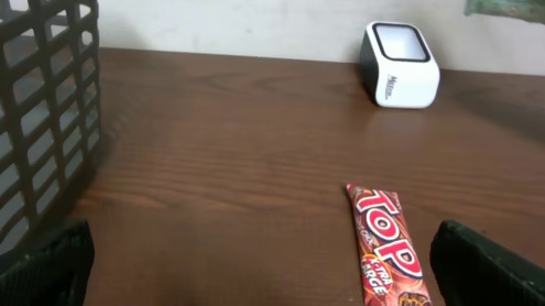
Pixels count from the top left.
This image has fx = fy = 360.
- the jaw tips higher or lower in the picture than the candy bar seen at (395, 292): higher
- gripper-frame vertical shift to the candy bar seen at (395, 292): 15.1 centimeters down
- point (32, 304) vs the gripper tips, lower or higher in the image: lower
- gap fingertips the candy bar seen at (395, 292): 20.5 centimeters
